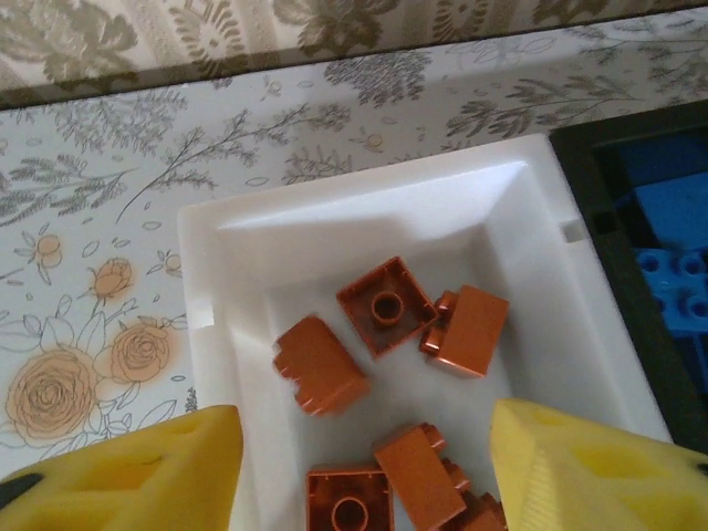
Operator: For this image, determine the depth of the black tray at x=620, y=288.
Robot: 124 millimeters
Operator: side-to-side offset of the black tray at x=620, y=288 from fingertips
Robot: right 74 millimeters
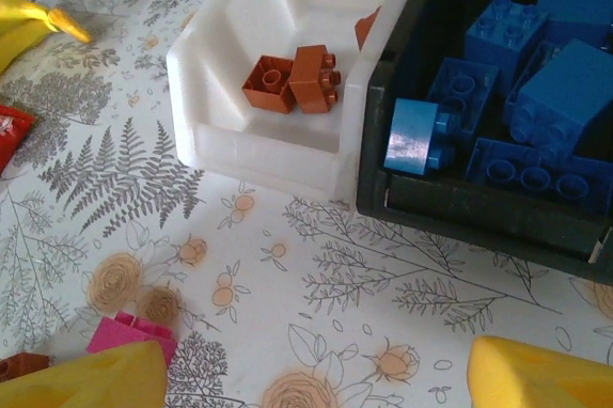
Operator: For this image, determine the depth of the black tray at x=480, y=213.
Robot: 186 millimeters
Operator: side-to-side offset of the black tray at x=480, y=213 from fingertips
Robot: right 75 millimeters
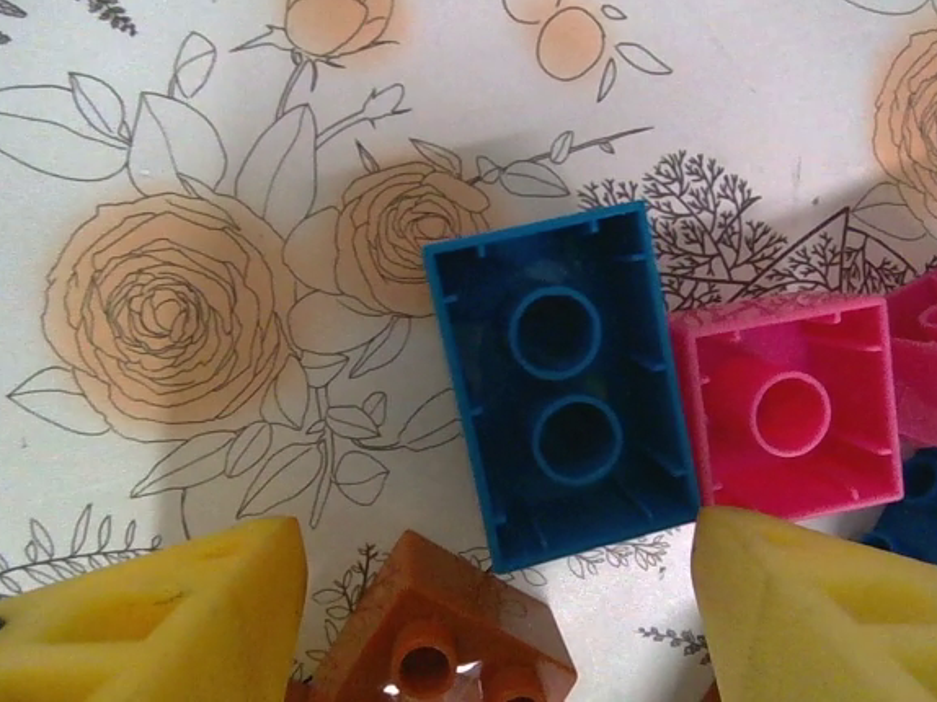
Operator: For this image, determine the depth of the brown brick at x=439, y=653.
Robot: 92 millimeters
Operator: side-to-side offset of the brown brick at x=439, y=653 from fingertips
Robot: left 9 millimeters
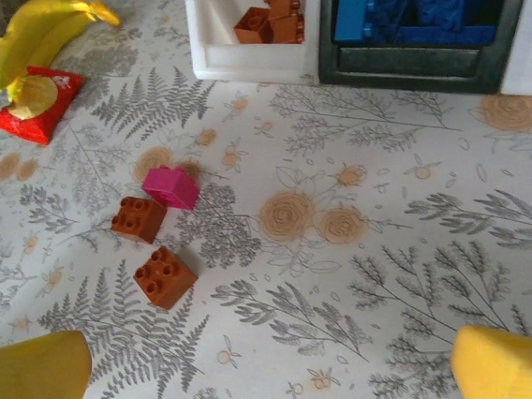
Operator: For this image, determine the depth of the pink brick.
Robot: 275 millimeters
Operator: side-to-side offset of the red-and-yellow square toy from fingertips
Robot: left 261 millimeters
